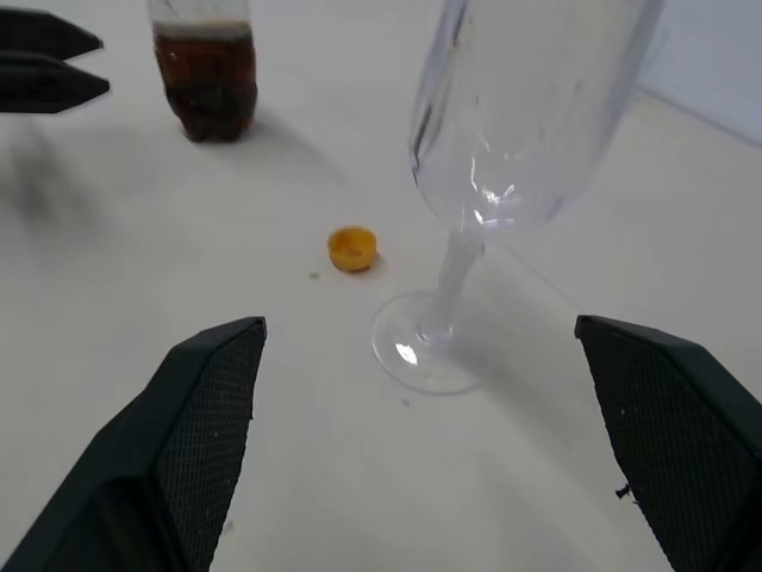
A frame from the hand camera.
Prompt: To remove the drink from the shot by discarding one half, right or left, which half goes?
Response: left

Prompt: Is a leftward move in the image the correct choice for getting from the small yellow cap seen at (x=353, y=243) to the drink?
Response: yes

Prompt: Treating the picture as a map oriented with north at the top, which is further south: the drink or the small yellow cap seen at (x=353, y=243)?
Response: the small yellow cap

